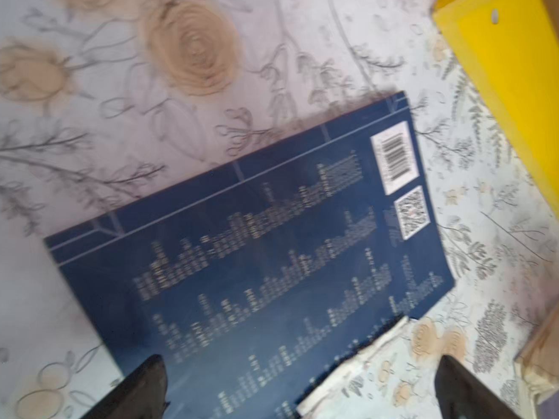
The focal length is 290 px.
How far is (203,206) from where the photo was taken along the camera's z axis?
0.12 meters

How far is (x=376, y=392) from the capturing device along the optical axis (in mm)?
182

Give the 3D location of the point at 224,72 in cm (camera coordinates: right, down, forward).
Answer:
(-2.4, -5.6, 12.7)

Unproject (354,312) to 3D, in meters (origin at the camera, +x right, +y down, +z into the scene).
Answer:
(0.042, 0.053, 0.154)

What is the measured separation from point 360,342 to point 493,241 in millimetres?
166

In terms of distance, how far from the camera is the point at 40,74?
102mm

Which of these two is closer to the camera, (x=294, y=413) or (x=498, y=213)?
(x=294, y=413)

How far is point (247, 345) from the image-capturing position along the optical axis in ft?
0.43

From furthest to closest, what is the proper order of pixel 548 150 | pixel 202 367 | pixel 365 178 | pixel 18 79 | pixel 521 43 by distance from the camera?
pixel 548 150 → pixel 521 43 → pixel 365 178 → pixel 202 367 → pixel 18 79

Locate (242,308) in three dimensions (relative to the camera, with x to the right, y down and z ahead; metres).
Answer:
(-0.016, 0.041, 0.129)

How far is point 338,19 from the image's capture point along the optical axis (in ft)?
0.49

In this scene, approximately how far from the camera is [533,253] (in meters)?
0.27

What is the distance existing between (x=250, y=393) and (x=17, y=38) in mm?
153

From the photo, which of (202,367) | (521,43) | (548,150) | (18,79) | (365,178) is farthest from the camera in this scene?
(548,150)

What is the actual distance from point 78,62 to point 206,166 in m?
0.05

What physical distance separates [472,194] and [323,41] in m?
0.16

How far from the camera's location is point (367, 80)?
0.16 m

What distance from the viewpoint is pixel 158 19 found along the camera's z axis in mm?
115

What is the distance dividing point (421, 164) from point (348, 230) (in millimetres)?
68

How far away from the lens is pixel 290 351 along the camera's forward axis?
0.458ft

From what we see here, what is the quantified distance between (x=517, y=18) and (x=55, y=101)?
0.30 m

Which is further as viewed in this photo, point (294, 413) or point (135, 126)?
point (294, 413)
